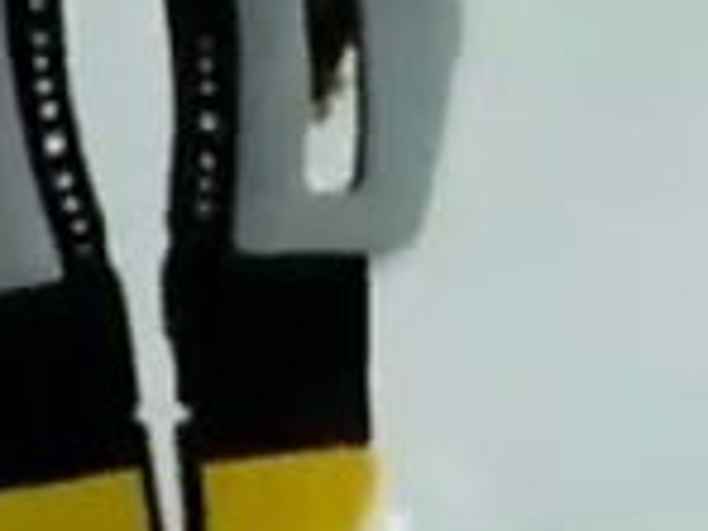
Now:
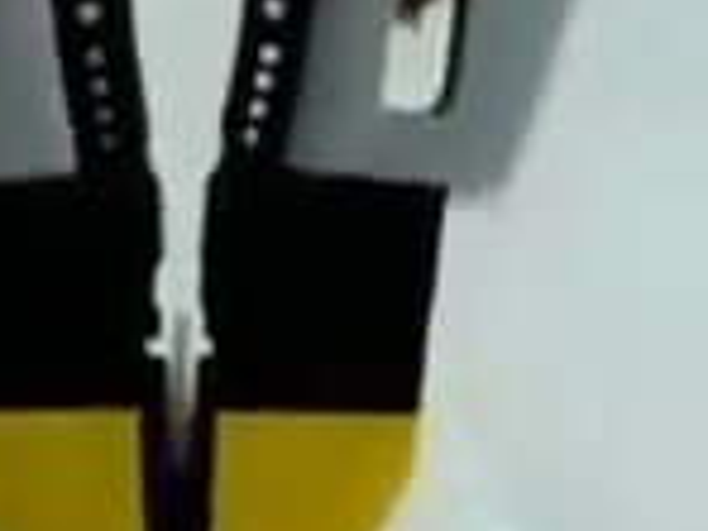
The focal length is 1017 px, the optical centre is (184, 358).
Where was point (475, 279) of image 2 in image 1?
[413, 322]
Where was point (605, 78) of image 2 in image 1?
[535, 105]
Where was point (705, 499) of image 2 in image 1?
[692, 505]
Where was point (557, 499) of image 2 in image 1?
out of view
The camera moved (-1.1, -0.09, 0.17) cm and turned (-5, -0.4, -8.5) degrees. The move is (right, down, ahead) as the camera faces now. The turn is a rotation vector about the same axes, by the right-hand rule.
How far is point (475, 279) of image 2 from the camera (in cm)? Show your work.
Match in image 1: (413, 322)
Lens distortion: too large to triangulate
Estimated depth ≈ 32.8 cm
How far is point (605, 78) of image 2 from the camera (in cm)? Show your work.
Match in image 1: (535, 105)
Lens distortion: too large to triangulate
Estimated depth ≈ 47.1 cm
